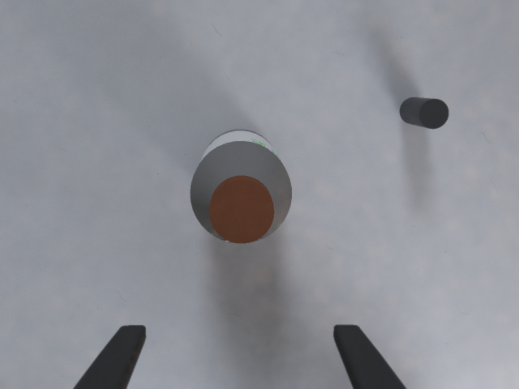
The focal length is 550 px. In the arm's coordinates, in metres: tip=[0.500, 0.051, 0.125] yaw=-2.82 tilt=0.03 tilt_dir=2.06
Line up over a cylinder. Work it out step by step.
Cylinder: pixel (424, 112)
Going straight down, the gripper lands at: (238, 221)
Error right in the image ≈ 0.114 m
Error up in the image ≈ 0.045 m
Image right, in the arm's axes = (cos(yaw), sin(yaw)) = (cos(-2.82), sin(-2.82)) = (-0.949, -0.316)
Image up, in the arm's axes = (-sin(yaw), cos(yaw)) = (0.316, -0.949)
Move = error right × image right + error up × image up = 0.114 × (-0.949, -0.316) + 0.045 × (0.316, -0.949) = (-0.094, -0.079) m
New position = tip + move = (0.500, 0.051) + (-0.094, -0.079) = (0.406, -0.028) m
Distance to move = √((-0.094)² + (-0.079)²) = 0.123 m
Lined up before the move (within 0.02 m)? 0.123 ≥ 0.02, so no
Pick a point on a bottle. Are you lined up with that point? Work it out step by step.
Bottle: pixel (241, 188)
Going straight down, the gripper lands at: (238, 221)
Error right in the image ≈ 0.001 m
Error up in the image ≈ 0.015 m
Image right, in the arm's axes = (cos(yaw), sin(yaw)) = (cos(-2.82), sin(-2.82)) = (-0.949, -0.316)
Image up, in the arm's axes = (-sin(yaw), cos(yaw)) = (0.316, -0.949)
Move = error right × image right + error up × image up = 0.001 × (-0.949, -0.316) + 0.015 × (0.316, -0.949) = (0.004, -0.015) m
New position = tip + move = (0.500, 0.051) + (0.004, -0.015) = (0.504, 0.036) m
Distance to move = √(0.004² + (-0.015)²) = 0.016 m
Lined up (within 0.02 m)? 0.016 < 0.02, so yes
